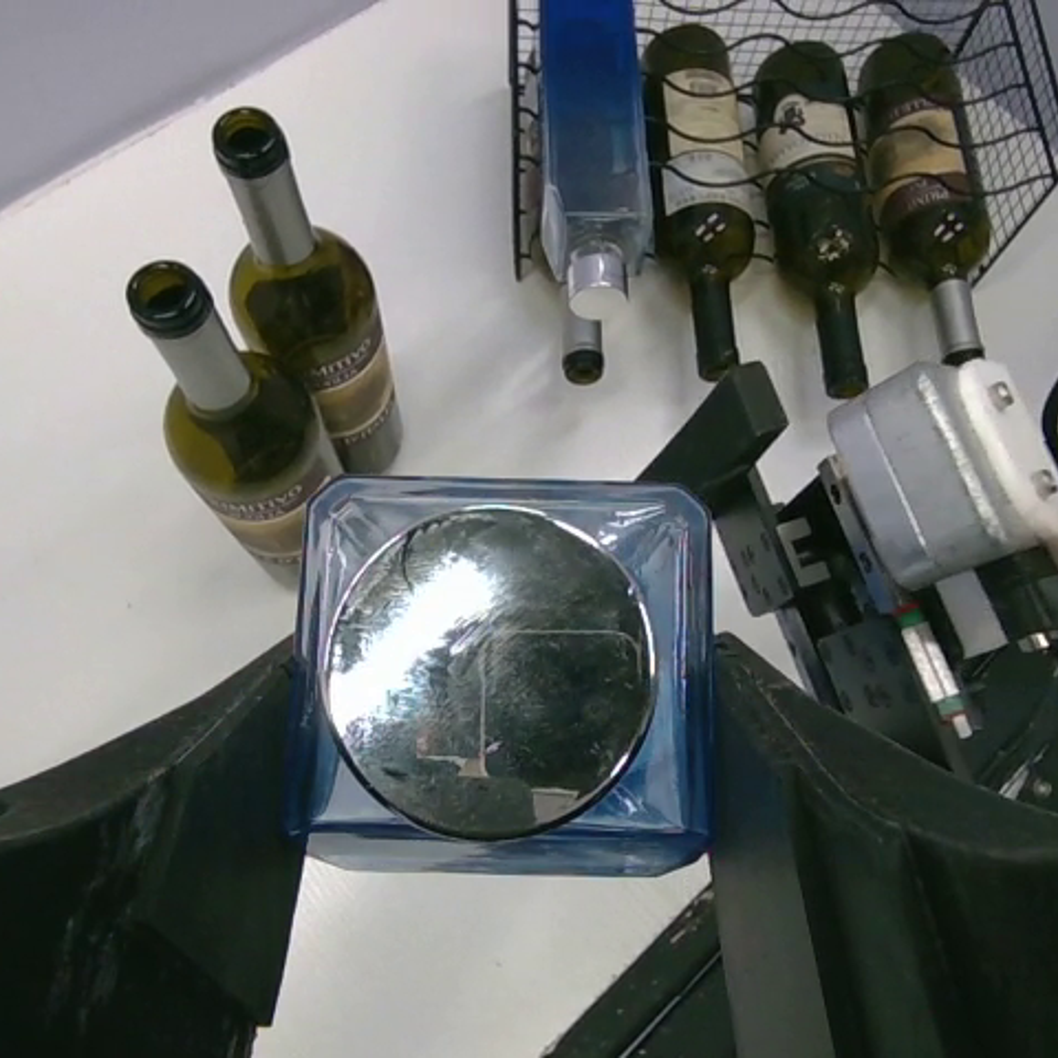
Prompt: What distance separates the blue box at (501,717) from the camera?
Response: about 0.11 m

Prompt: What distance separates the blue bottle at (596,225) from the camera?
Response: about 0.49 m

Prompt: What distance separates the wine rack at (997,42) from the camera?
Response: about 0.76 m

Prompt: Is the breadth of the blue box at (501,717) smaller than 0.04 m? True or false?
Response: false

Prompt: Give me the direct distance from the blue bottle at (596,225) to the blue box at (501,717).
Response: about 0.43 m

